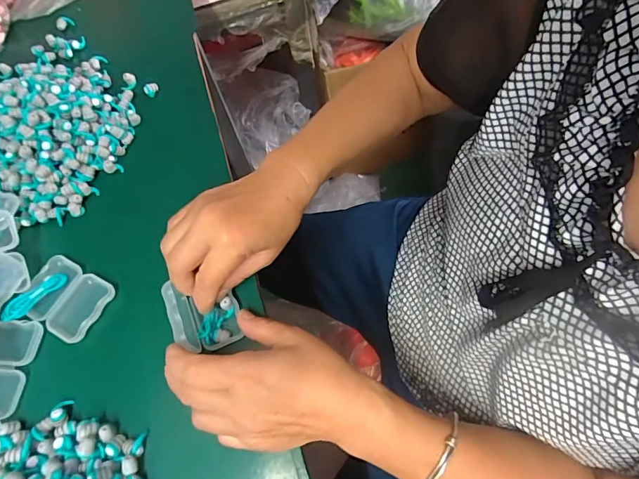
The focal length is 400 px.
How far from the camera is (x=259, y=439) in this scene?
26.8 cm

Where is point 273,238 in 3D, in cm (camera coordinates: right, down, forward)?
(-3.5, -0.1, 30.8)

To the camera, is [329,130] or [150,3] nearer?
[329,130]

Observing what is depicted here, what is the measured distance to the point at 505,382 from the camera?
286 millimetres

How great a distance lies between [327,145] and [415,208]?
0.227 meters

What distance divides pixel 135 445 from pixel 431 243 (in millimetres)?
303

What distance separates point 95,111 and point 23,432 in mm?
306

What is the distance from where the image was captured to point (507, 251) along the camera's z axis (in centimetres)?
27.8

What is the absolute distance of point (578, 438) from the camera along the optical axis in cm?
24.6

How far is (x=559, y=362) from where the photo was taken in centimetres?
24.7

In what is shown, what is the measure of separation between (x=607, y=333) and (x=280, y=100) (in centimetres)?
85.2

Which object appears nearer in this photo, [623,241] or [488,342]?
[623,241]

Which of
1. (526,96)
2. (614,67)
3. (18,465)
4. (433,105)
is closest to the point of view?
(614,67)

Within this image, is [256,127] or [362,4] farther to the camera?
[256,127]

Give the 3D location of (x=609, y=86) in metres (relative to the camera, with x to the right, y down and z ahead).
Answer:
(0.143, -0.076, 0.199)

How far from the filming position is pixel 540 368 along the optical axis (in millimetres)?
260

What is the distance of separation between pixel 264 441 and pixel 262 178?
0.191 metres

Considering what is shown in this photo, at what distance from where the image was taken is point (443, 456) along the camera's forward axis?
0.844 ft

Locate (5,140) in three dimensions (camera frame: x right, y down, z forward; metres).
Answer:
(-0.298, -0.094, 0.383)

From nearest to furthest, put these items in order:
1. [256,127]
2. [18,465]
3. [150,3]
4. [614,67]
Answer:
[614,67], [18,465], [150,3], [256,127]

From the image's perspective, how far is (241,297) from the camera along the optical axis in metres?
0.337

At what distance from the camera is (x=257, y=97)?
3.037 feet

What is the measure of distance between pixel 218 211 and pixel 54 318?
181 millimetres
